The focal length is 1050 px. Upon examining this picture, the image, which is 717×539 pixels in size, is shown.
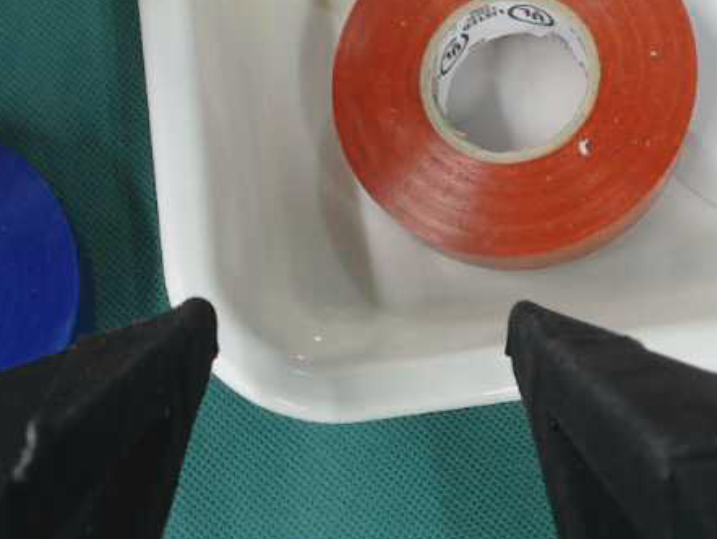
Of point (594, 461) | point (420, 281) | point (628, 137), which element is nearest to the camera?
point (594, 461)

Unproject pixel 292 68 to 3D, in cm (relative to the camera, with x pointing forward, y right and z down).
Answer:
(24.4, -1.5, -4.6)

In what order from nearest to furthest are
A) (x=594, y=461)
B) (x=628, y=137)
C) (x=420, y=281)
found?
(x=594, y=461) < (x=628, y=137) < (x=420, y=281)

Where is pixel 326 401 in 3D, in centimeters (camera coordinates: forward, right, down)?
(18.6, -0.6, 2.3)

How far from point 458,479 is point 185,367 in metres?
0.101

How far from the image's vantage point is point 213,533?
0.720 ft

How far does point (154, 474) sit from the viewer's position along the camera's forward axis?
0.425 feet

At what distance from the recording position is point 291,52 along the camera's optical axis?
244 millimetres

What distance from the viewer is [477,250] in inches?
8.31

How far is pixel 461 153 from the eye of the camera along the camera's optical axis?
214 mm

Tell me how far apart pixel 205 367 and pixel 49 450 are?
5.8cm

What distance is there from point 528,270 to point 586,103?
4.1 centimetres

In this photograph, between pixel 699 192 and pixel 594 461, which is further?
pixel 699 192

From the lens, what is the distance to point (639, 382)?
0.110 metres

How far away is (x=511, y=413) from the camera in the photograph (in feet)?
0.749

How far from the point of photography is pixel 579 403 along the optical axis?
12.0cm

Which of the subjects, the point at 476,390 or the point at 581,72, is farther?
the point at 581,72

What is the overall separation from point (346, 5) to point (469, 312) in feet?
0.257

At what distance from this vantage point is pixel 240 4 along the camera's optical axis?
239mm

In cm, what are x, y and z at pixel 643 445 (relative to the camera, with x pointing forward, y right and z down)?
(9.9, 2.7, 1.7)

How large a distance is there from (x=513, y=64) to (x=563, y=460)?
13.4 centimetres

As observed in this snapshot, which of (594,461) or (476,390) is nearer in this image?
(594,461)

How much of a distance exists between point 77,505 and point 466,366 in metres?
0.100
